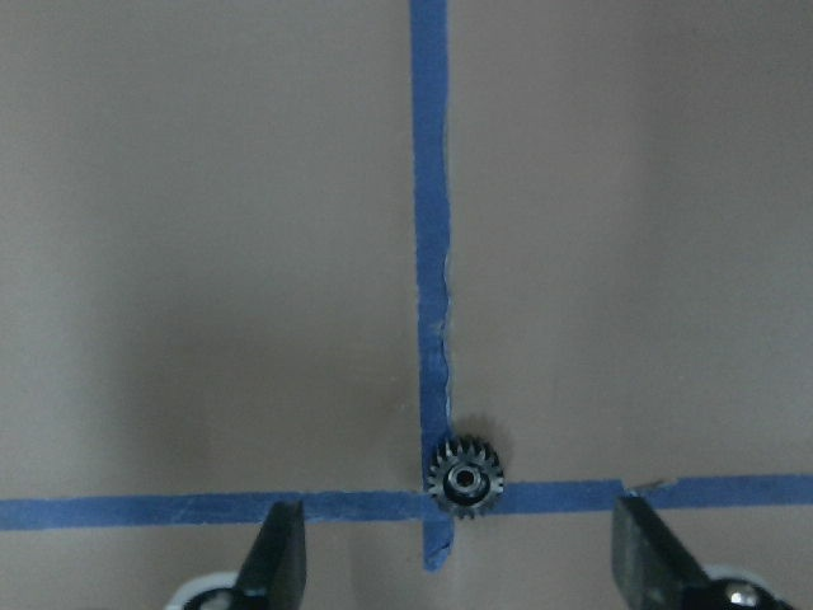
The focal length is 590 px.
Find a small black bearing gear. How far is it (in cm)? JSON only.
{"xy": [466, 483], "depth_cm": 17.1}
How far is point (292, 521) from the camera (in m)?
0.137
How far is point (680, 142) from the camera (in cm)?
16.1
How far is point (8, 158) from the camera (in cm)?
16.5
